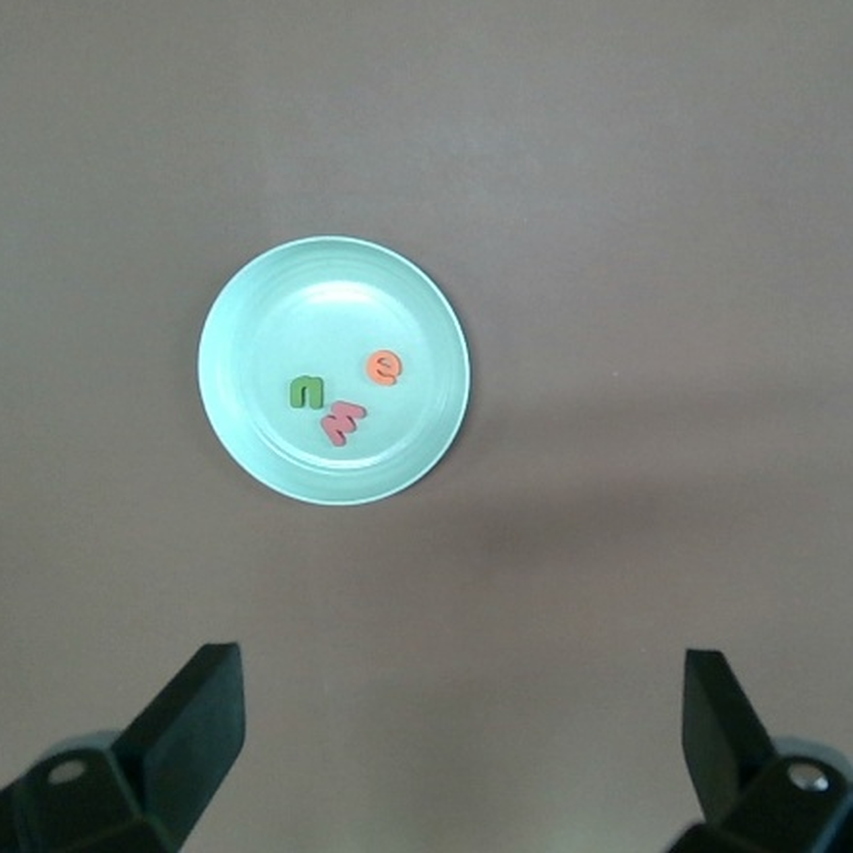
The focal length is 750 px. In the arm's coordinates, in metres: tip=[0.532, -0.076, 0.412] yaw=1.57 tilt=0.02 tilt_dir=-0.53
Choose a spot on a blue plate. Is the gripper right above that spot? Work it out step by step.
Blue plate: at (331, 364)
Where the gripper would land: (505, 398)
Offset right in the picture ≈ -0.132 m
Offset up in the picture ≈ 0.027 m
Picture right, in the arm's axes = (cos(yaw), sin(yaw)) = (cos(1.57), sin(1.57)) = (0.001, 1.000)
Picture up, in the arm's axes = (-sin(yaw), cos(yaw)) = (-1.000, 0.001)
Move = offset right * picture right + offset up * picture up = -0.132 * (0.001, 1.000) + 0.027 * (-1.000, 0.001) = (-0.027, -0.132) m
New position = tip + move = (0.532, -0.076) + (-0.027, -0.132) = (0.505, -0.208) m
Length of the move = sqrt((-0.027)^2 + (-0.132)^2) = 0.135 m
Lined up (within 0.02 m)? 0.135 >= 0.02, so no
